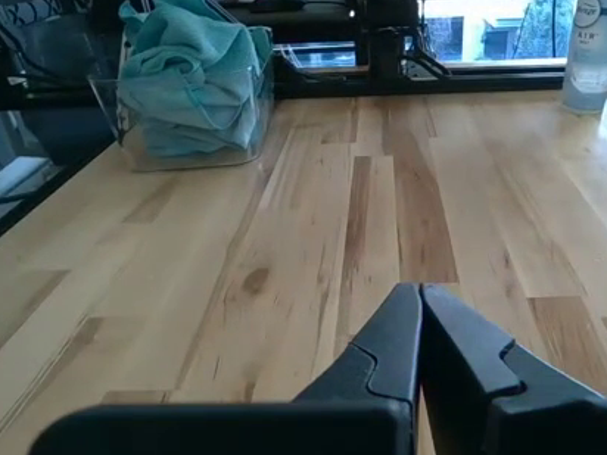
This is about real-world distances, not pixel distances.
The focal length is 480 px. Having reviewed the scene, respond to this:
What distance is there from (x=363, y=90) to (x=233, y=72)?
0.288 m

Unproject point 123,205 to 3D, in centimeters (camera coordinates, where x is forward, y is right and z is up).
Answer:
(50.4, -17.6, 2.2)

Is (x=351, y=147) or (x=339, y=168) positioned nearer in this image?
(x=339, y=168)

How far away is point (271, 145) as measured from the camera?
60.2cm

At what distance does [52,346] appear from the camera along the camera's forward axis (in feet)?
1.121

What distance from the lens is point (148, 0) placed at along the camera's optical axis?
0.711m

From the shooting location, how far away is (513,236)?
0.378m

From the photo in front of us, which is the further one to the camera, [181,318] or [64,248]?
[64,248]

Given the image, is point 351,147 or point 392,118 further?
point 392,118

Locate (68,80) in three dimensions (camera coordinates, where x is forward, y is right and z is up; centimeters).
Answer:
(86.2, -38.8, 24.7)

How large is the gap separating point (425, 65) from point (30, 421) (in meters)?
0.667

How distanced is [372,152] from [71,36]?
2.187 ft

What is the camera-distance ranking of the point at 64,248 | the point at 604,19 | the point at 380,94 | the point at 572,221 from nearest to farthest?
the point at 572,221 < the point at 64,248 < the point at 604,19 < the point at 380,94

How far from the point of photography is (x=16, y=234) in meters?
0.479

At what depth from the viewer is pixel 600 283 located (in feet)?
1.038

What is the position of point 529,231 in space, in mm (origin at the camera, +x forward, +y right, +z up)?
(381, 191, -4)

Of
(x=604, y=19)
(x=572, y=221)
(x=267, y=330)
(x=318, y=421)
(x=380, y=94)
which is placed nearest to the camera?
(x=318, y=421)

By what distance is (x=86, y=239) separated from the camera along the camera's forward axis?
45.6 centimetres

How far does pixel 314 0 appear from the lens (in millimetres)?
1088

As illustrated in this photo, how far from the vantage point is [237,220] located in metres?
0.456

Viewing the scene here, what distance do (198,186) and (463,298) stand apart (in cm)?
30.9

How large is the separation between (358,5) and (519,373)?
68.8 cm

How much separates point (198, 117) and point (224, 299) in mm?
233
